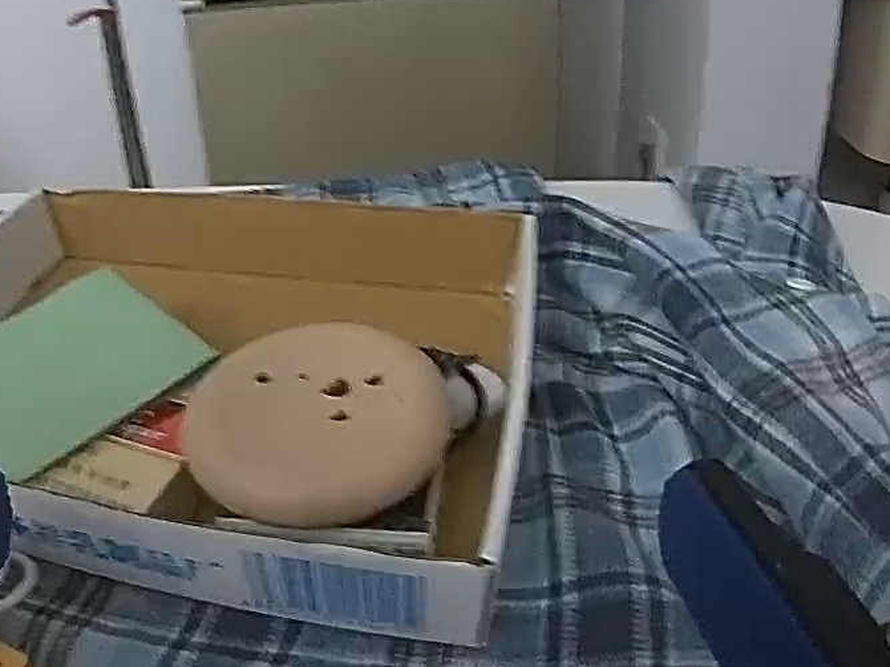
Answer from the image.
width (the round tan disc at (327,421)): 8.1 cm
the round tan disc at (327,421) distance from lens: 23.9 cm
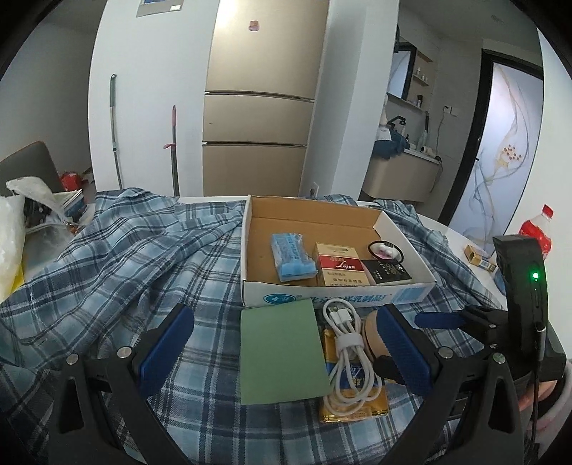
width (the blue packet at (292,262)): 3.9 cm
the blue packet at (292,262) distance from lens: 23.9 cm
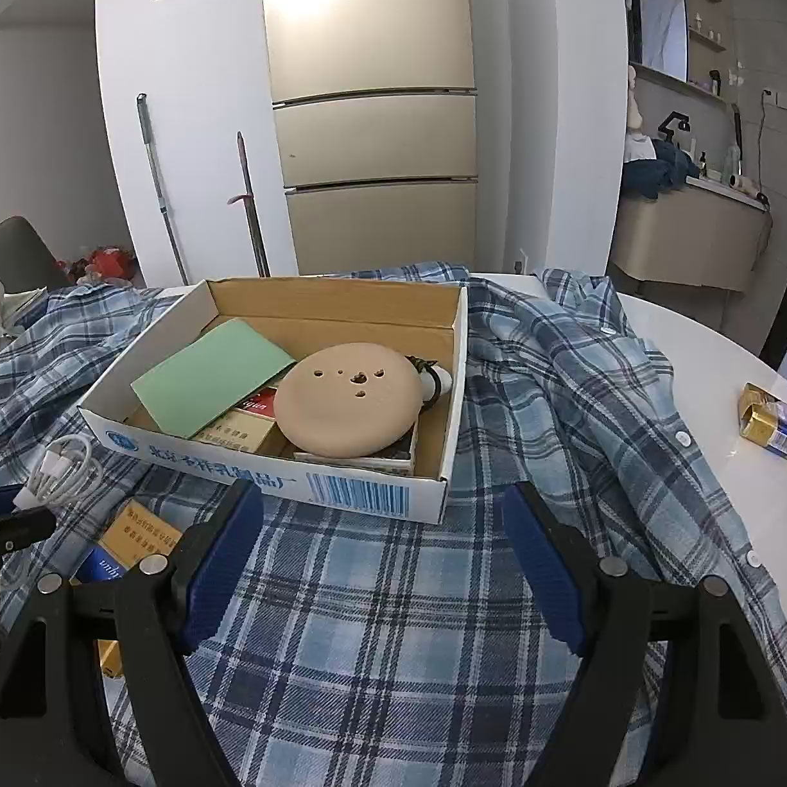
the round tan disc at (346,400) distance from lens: 21.0 cm
